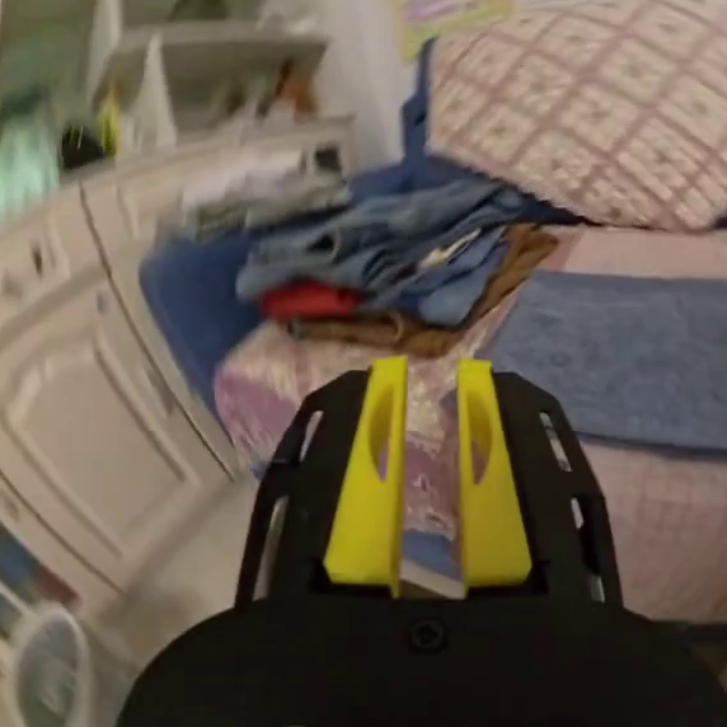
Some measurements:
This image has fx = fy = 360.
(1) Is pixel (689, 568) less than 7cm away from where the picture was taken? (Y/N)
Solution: N
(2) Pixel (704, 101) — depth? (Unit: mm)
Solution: 401
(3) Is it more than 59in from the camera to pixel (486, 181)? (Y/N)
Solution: N
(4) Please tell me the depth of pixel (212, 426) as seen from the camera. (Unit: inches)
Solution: 44.7
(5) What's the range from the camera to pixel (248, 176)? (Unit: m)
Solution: 0.687
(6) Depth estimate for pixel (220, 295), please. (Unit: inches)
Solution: 26.0
